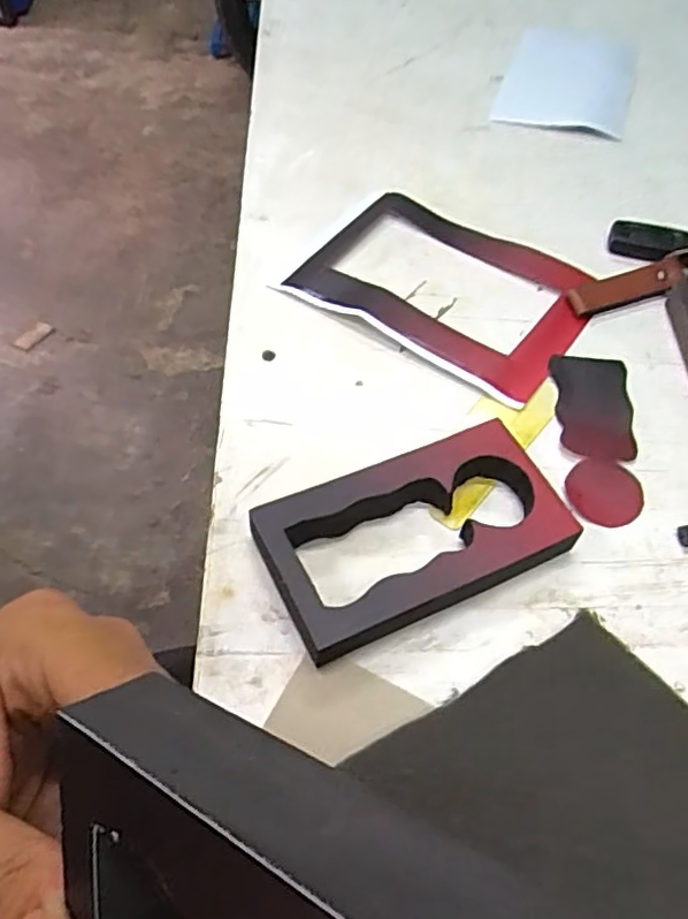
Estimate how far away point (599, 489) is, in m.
0.370
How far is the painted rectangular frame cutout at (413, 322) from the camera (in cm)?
47.0
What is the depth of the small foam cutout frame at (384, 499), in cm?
34.9
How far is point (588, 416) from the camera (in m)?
0.407
